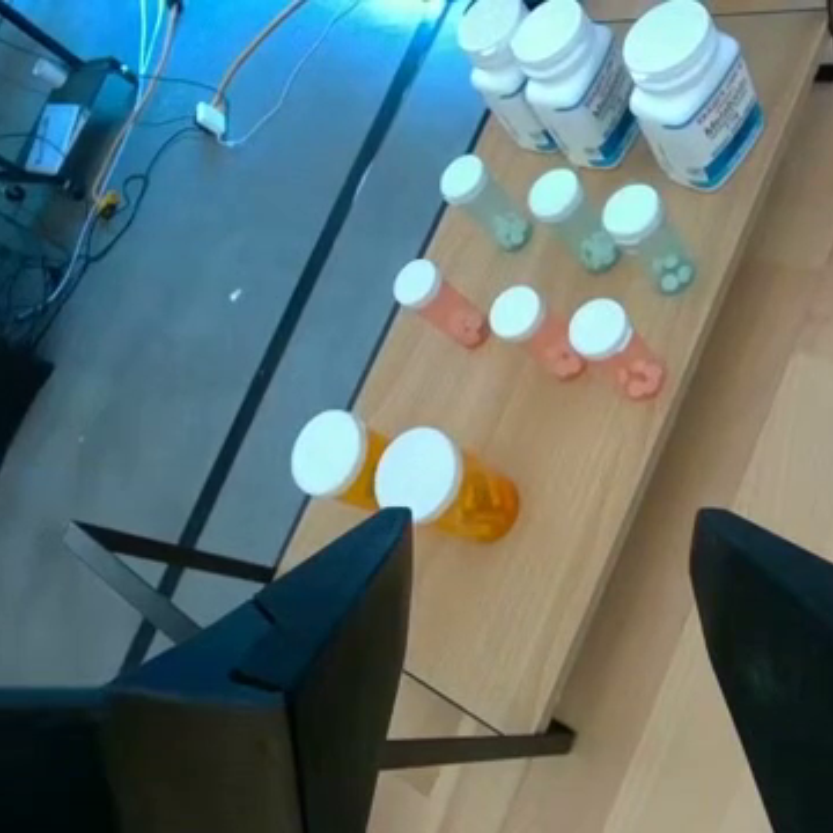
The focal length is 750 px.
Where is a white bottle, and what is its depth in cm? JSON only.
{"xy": [695, 102], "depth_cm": 34.1}
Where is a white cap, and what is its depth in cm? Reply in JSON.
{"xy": [417, 477], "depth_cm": 34.0}
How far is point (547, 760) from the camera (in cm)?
38.2
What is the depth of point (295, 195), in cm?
217.9
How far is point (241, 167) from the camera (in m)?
2.37
